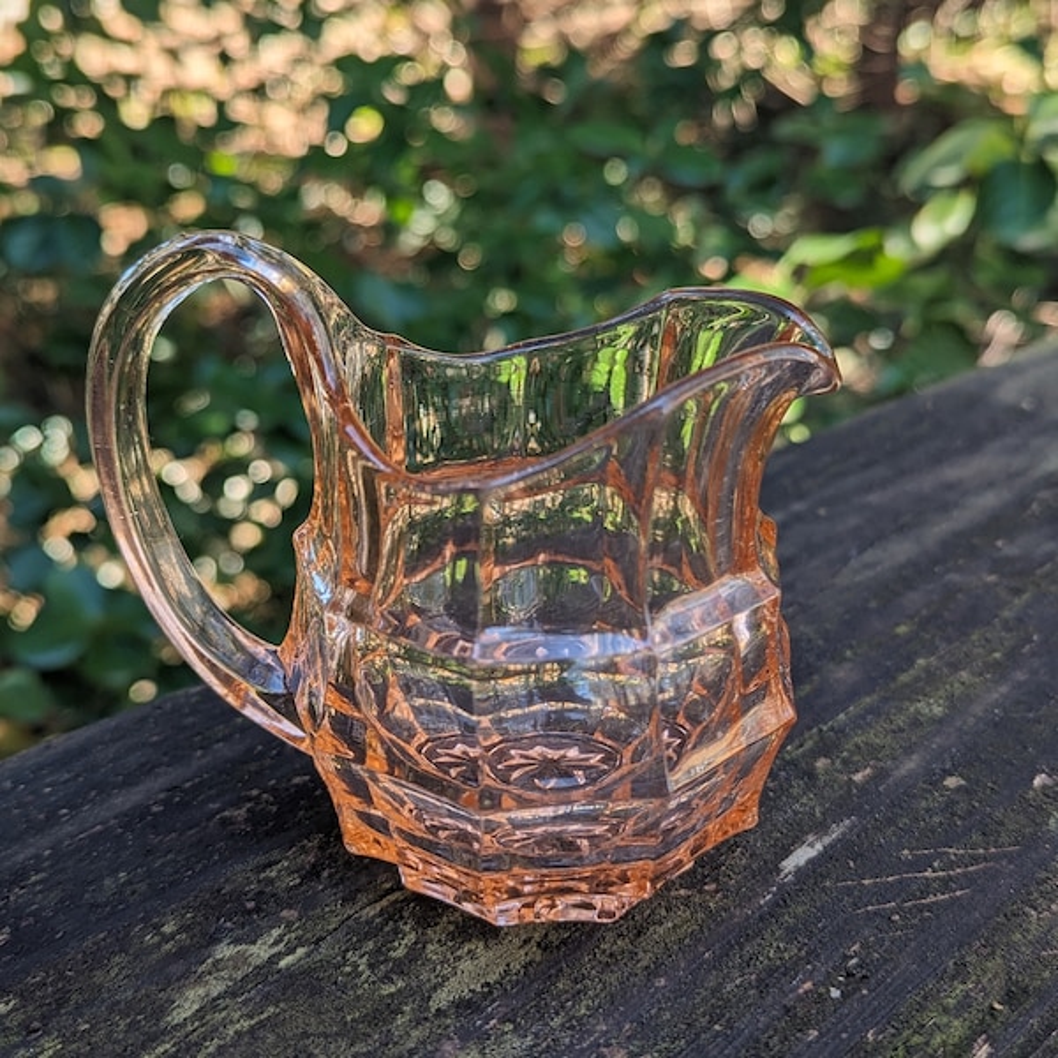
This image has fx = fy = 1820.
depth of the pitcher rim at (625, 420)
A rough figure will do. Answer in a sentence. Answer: The pitcher rim at (625, 420) has a depth from the camera of 243 mm.
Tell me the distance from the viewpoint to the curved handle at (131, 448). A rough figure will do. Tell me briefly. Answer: The depth at the curved handle at (131, 448) is 274 mm.
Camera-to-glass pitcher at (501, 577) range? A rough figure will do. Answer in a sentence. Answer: Measured from the camera, the glass pitcher at (501, 577) is 257 mm away.
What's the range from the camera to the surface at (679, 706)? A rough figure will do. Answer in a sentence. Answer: Seen from the camera, the surface at (679, 706) lies at a depth of 259 mm.
